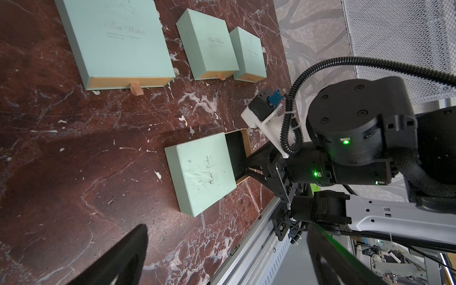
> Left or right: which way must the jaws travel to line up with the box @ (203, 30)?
left
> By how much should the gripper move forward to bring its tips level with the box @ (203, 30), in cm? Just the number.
24.8
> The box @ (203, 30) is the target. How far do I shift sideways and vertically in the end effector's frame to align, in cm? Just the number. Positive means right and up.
-3.8, 12.3
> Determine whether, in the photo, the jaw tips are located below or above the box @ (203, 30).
below
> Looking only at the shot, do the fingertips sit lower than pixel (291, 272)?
no
